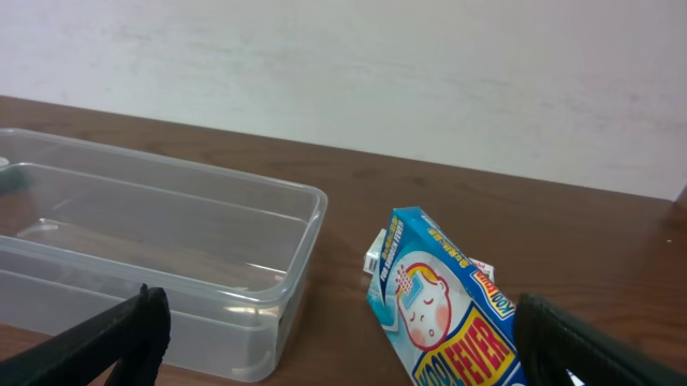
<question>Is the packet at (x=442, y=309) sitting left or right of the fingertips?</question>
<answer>right</answer>
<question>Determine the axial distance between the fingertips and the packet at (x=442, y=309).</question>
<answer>Roughly 10.2 cm.</answer>
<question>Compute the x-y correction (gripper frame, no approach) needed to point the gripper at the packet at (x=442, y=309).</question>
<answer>6.6 cm right and 9.2 cm down.</answer>
